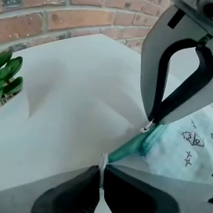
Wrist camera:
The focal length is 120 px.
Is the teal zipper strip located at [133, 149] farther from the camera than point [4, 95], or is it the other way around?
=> teal zipper strip located at [133, 149]
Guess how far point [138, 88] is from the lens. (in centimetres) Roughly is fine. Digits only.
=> 21
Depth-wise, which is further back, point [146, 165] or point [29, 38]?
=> point [29, 38]
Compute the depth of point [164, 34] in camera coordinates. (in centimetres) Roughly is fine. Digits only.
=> 9
